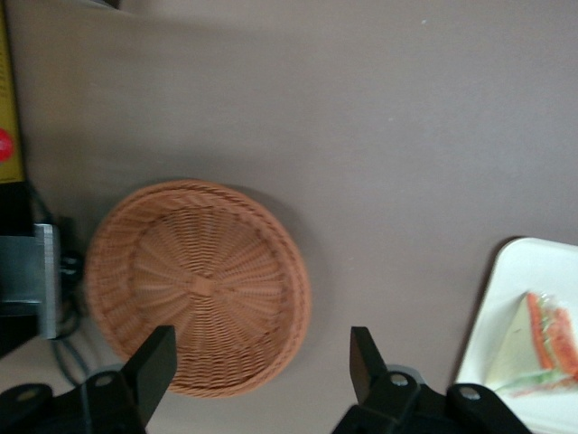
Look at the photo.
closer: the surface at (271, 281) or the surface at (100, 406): the surface at (100, 406)
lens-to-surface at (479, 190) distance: 43.4 cm
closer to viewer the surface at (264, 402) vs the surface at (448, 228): the surface at (448, 228)
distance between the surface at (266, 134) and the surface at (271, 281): 19.2 cm
